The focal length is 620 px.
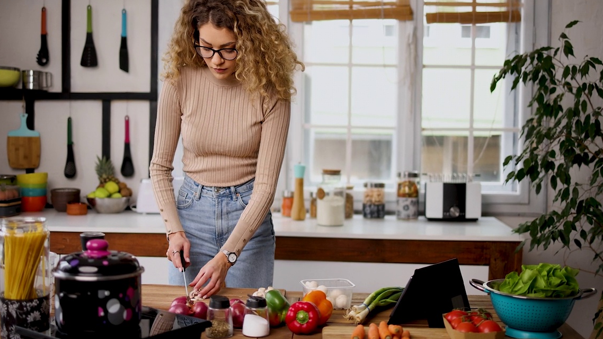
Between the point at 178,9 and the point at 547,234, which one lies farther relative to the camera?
the point at 178,9

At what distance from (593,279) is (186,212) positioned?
239cm

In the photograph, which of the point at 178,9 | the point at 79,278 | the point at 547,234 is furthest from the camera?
the point at 178,9

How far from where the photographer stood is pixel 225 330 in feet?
4.95

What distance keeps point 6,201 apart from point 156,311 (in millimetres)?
2067

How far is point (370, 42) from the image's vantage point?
3.59m

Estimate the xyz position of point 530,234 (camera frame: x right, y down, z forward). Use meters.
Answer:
(1.11, 0.32, 3.01)

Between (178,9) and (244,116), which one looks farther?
(178,9)

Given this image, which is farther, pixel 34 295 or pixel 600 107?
pixel 600 107

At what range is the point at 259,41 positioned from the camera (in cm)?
205

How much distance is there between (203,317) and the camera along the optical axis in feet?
5.18

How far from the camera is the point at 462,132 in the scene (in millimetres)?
3616

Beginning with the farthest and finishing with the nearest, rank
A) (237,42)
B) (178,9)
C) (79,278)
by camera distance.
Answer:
(178,9) > (237,42) > (79,278)

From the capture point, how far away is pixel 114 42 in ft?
11.8

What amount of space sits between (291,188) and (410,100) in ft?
2.82

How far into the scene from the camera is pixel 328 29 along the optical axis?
3601 millimetres

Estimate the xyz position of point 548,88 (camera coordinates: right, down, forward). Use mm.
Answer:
(1163, -383, 2924)

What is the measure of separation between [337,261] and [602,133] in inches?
54.3

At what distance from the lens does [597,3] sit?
341cm

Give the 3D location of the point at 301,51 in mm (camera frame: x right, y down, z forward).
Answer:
(-2, -688, 3585)

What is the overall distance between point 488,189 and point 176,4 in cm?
210

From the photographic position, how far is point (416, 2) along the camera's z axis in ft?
11.6

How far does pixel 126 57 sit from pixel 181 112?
1.50 metres
